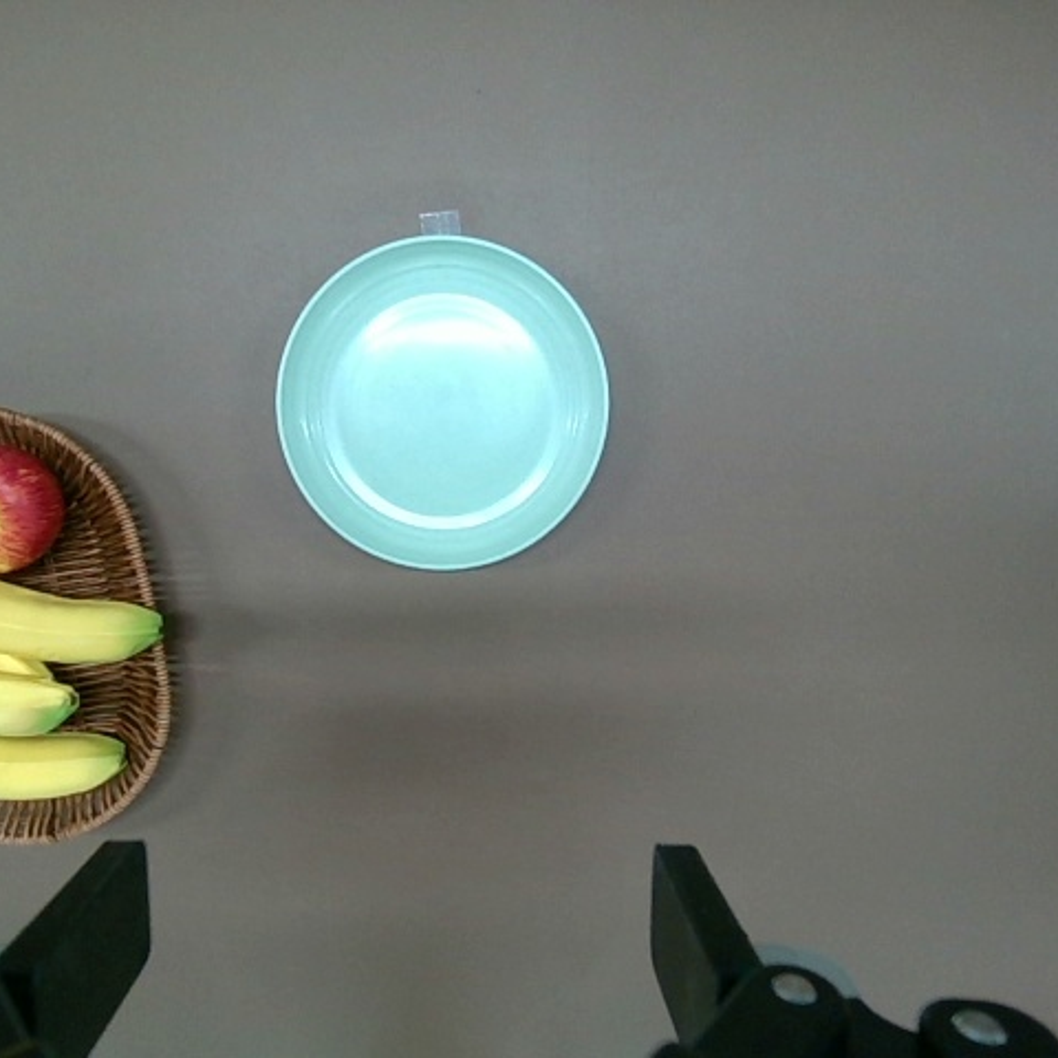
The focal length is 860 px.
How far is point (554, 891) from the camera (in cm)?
57.5
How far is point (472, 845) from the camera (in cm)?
57.1
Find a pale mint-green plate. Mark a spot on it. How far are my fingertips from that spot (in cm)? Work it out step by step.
Where the fingertips would meet: at (402, 861), depth ≈ 16.4 cm
Pale mint-green plate: at (441, 375), depth ≈ 52.3 cm
Forward = object depth − fingertip depth = 52.3 − 16.4 = 35.9 cm
Right of the fingertips ≈ 0.1 cm
Down from the fingertips ≈ -16.2 cm
Total distance = √(forward² + right² + down²) = √(35.9² + 0.1² + (-16.2)²) = 39.4 cm
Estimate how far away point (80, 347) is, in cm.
52.9
